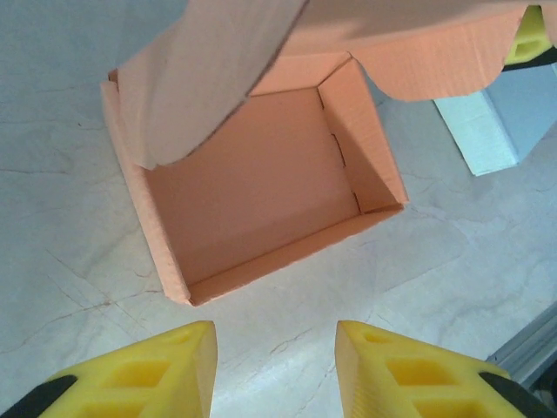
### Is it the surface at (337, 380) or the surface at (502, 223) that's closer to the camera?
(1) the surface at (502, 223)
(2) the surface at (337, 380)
(2) the surface at (337, 380)

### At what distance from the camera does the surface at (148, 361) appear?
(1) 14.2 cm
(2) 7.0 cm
(2) 7.0 cm

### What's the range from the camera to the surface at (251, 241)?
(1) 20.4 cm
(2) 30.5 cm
(1) 20.4 cm

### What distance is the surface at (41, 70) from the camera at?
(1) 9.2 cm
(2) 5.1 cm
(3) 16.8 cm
(3) 16.8 cm

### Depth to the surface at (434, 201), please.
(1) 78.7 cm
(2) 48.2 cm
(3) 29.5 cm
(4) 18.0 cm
(3) 29.5 cm

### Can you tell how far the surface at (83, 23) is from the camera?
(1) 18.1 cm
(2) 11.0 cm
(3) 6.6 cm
(1) 18.1 cm

